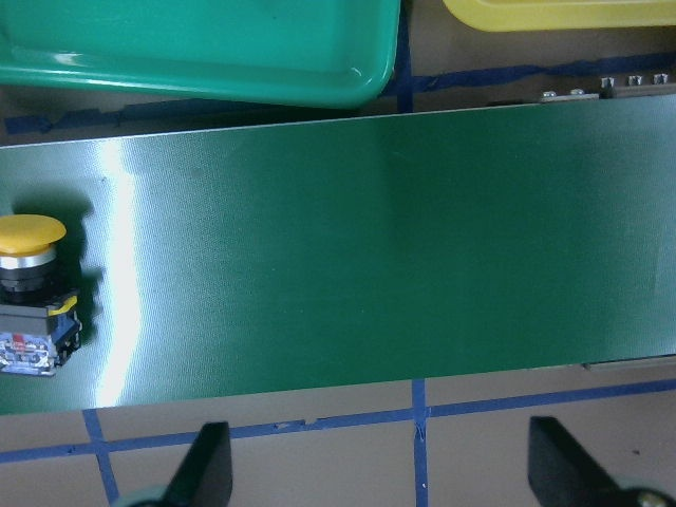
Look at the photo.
### Are my fingertips within 30 cm of the yellow button?
Yes

